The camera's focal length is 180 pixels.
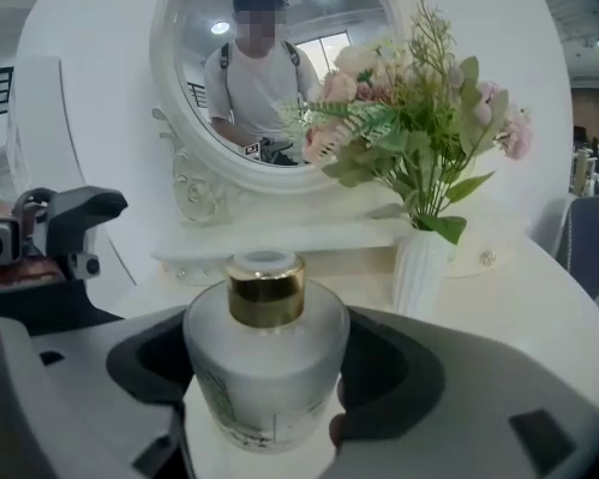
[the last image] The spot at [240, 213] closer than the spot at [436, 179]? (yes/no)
no
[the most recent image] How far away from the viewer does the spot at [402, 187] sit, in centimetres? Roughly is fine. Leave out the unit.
17
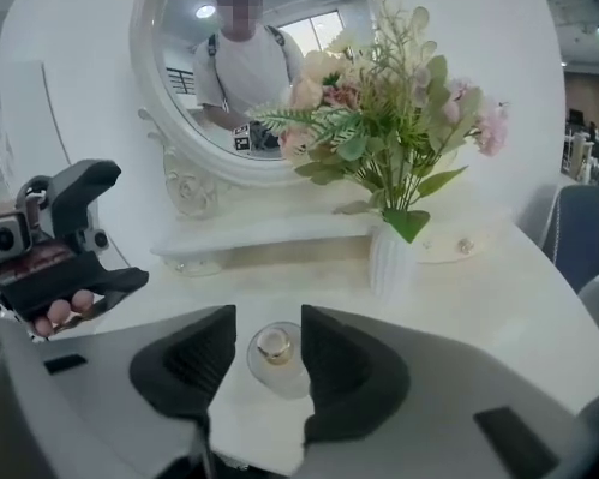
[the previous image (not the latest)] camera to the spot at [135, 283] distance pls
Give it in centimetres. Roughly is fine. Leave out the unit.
74
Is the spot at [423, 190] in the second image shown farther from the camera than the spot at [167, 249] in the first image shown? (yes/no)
no
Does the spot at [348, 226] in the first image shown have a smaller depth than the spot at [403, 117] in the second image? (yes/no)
no
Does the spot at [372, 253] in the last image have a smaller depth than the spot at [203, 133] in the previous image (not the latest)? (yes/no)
yes
